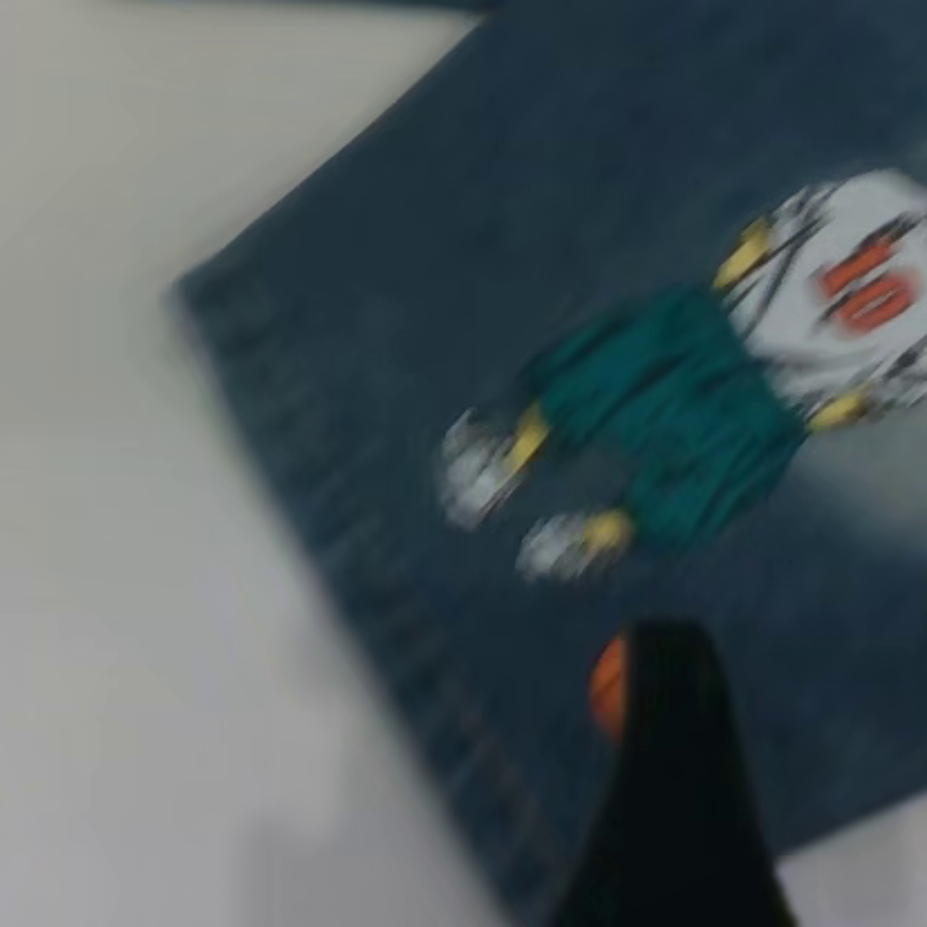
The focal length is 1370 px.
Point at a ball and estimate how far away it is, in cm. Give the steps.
Pixel: (607, 686)
Edges: (609, 643), (609, 735)
Apparent size = 735 - 643 = 92 px
Real size ≈ 2.1 cm
Distance from the camera = focal length · real size / apparent size = 1370 · 2.1 / 92 = 31.3 cm
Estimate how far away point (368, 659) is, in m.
0.33
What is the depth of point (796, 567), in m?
0.32
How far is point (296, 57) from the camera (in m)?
0.38
